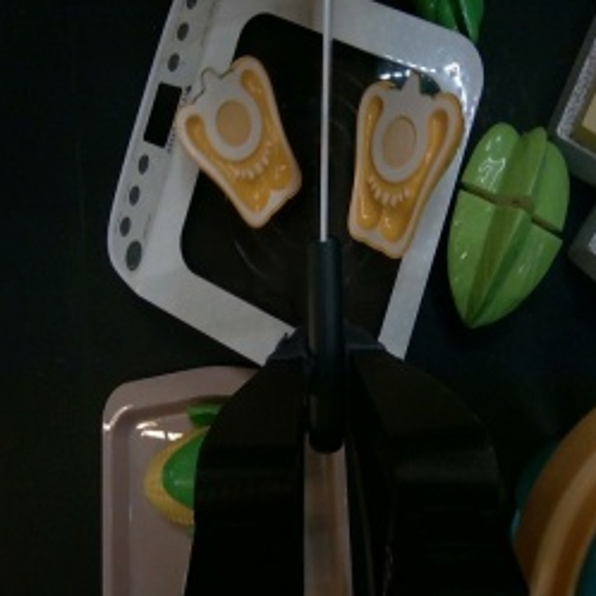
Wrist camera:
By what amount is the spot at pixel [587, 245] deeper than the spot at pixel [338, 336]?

around 73 millimetres

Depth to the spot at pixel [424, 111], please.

around 167 millimetres

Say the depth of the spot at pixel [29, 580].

around 249 millimetres

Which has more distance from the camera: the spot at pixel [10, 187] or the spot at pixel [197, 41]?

the spot at pixel [10, 187]

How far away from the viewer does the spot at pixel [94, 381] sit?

around 249 millimetres

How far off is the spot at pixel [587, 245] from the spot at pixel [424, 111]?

around 101 millimetres

